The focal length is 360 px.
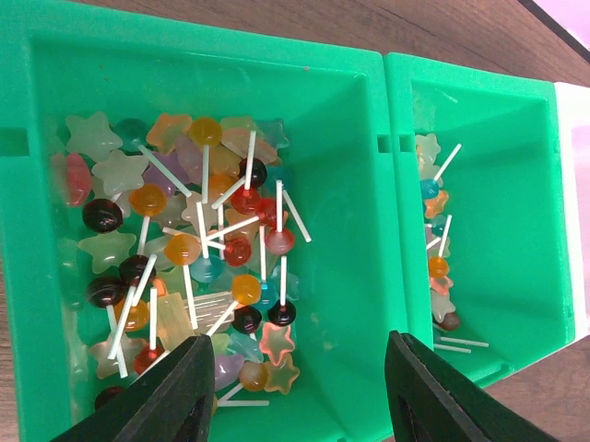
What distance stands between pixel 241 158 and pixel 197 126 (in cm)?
2.5

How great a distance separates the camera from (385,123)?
0.440 ft

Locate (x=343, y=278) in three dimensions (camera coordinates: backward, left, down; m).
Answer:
(-0.155, -0.019, 0.023)

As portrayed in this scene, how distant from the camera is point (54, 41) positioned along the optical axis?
0.287ft

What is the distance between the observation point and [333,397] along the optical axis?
0.172 metres

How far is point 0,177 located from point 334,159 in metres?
0.111

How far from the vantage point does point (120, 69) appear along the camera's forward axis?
0.106 meters

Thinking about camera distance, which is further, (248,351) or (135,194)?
(248,351)

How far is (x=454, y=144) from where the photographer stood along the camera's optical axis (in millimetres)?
237

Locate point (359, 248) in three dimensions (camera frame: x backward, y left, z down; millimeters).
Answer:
(-144, -24, 10)

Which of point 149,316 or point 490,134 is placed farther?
point 490,134

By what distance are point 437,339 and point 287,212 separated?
0.138m

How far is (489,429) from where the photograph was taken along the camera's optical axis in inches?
2.01

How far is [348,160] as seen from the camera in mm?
143

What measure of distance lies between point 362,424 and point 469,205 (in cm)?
15.2

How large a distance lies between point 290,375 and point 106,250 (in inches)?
4.28

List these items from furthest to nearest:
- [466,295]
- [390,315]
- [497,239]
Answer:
1. [466,295]
2. [497,239]
3. [390,315]

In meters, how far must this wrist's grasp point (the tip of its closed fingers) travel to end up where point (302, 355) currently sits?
0.102

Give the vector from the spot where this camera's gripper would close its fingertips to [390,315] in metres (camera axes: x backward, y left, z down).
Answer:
(-0.039, -0.033, -0.001)

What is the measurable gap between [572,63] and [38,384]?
1.558 feet

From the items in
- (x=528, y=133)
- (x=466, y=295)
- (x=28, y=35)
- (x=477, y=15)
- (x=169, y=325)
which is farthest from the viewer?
(x=477, y=15)

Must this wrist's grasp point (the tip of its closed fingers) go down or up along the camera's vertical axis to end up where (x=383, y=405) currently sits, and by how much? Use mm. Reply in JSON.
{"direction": "down", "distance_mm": 35}

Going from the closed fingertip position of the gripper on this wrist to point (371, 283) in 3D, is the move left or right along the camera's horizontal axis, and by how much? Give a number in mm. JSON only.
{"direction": "right", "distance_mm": 27}

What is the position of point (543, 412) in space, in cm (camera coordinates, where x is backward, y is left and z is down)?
(-31.9, -21.9, 16.8)

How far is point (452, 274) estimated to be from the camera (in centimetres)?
24.8

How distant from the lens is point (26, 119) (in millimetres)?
83
